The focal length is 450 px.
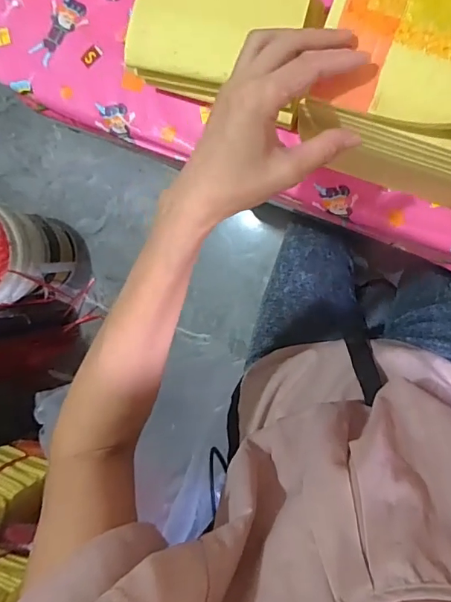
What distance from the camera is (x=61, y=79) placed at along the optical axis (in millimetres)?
500

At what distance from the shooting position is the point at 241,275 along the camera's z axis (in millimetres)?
1238

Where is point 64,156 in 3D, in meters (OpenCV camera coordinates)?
(-0.427, -0.413, 1.325)

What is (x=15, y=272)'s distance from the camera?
1097 mm

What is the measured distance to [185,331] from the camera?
1.265 meters

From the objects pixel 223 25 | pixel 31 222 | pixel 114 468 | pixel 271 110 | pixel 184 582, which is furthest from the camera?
pixel 31 222

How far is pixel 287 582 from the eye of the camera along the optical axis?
0.243 meters

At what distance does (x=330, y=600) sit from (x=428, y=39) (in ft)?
1.098

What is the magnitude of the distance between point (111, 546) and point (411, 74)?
34.7 cm

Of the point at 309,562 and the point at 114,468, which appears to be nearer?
the point at 309,562

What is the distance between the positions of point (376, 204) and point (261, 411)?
259 millimetres

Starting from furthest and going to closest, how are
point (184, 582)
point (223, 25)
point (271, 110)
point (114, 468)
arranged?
point (223, 25), point (114, 468), point (271, 110), point (184, 582)

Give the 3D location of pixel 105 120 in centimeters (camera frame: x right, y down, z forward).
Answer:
(-11.9, -19.4, 48.9)

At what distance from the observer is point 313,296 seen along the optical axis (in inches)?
24.48

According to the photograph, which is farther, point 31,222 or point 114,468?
point 31,222

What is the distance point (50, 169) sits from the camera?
1.335m

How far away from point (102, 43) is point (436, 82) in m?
0.361

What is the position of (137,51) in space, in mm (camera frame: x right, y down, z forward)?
(-75, -231, 415)

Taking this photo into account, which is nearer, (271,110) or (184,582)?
(184,582)

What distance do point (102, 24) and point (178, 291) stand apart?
333mm

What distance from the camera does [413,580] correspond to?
217mm

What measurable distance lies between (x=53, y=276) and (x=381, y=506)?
3.704ft

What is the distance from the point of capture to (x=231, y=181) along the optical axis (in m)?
0.289
